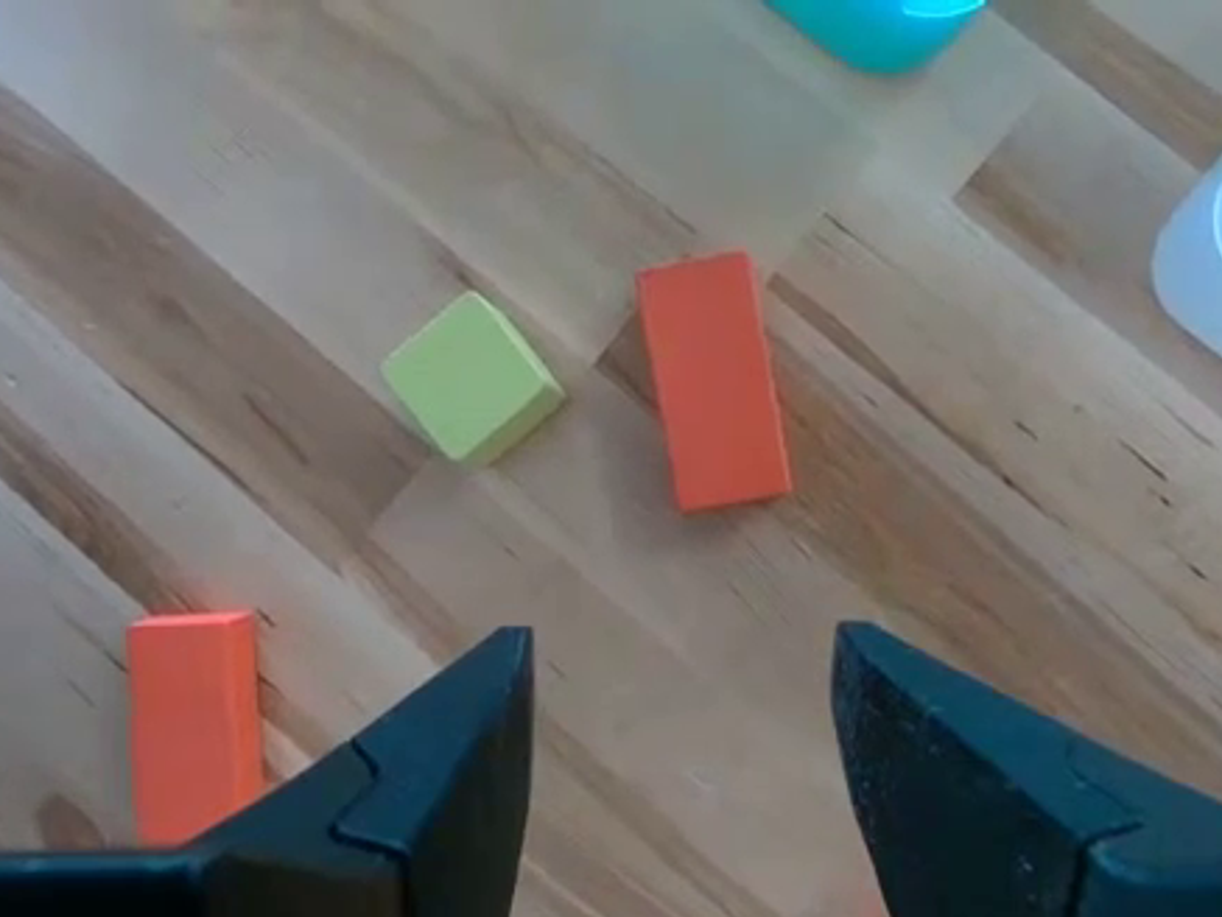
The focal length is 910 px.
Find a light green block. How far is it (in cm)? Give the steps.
Location: (468, 378)
Endpoints: (420, 426), (523, 340)
Apparent size = √((523 − 420)² + (426 − 340)²) = 134 px
Actual size ≈ 3.2 cm
Distance = focal length × actual size / apparent size = 910 × 3.2 / 134 = 21.7 cm
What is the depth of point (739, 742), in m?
0.238
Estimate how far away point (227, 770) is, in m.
0.239
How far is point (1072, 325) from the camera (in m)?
0.229
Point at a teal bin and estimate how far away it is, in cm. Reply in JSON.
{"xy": [899, 46], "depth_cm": 21.1}
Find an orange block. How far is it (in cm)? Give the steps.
Location: (697, 294)
Endpoints: (692, 262), (735, 501)
Apparent size = √((735 − 692)² + (501 − 262)²) = 243 px
Actual size ≈ 6.0 cm
Distance = focal length × actual size / apparent size = 910 × 6.0 / 243 = 22.5 cm
